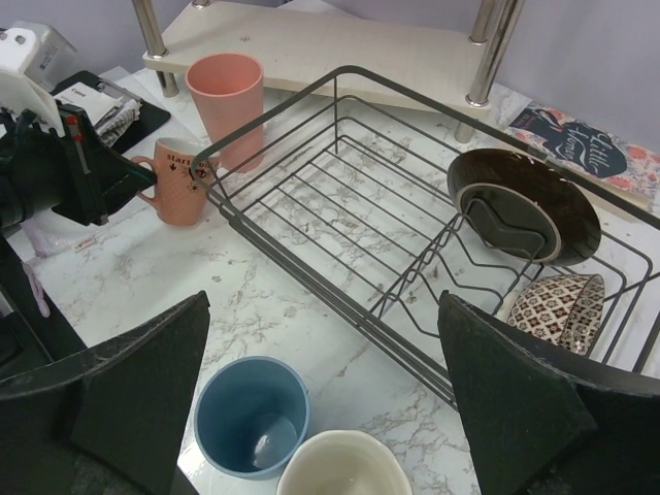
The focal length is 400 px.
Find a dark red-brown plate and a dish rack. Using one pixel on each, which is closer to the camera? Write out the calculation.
Dark red-brown plate: pixel (528, 198), depth ≈ 35.4 cm
Dish rack: pixel (347, 205), depth ≈ 51.2 cm
Comparison: 35.4 < 51.2
Answer: dark red-brown plate
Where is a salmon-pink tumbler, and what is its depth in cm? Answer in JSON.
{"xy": [225, 81], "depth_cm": 49.9}
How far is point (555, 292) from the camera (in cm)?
31.1
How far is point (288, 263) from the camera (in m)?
0.438
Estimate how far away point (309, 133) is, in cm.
58.9
